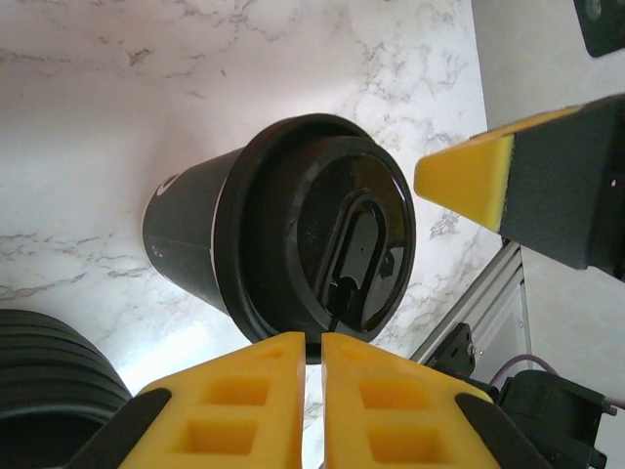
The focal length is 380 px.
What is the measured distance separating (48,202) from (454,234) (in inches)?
15.50

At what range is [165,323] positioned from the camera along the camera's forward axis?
20.9 centimetres

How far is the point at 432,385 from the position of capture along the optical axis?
2.61 inches

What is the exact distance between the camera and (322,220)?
118mm

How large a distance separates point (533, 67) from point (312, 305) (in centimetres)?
52.7

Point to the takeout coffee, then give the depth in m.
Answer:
[294, 235], 0.106 m

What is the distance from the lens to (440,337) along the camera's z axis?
42.4cm

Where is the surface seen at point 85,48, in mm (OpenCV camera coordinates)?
(-105, -86, 176)

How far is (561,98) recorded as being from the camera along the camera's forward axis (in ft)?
1.58

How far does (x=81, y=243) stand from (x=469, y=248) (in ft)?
1.39

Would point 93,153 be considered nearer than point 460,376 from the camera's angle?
Yes

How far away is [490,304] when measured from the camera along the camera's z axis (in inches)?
20.72

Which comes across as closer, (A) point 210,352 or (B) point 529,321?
(A) point 210,352

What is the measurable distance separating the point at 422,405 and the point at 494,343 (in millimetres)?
555

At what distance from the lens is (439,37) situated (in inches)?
15.75

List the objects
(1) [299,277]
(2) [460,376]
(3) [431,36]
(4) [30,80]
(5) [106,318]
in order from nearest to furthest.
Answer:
1. (1) [299,277]
2. (4) [30,80]
3. (5) [106,318]
4. (3) [431,36]
5. (2) [460,376]

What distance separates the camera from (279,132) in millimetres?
117

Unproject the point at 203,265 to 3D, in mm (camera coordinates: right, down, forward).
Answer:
(-35, 11, 126)
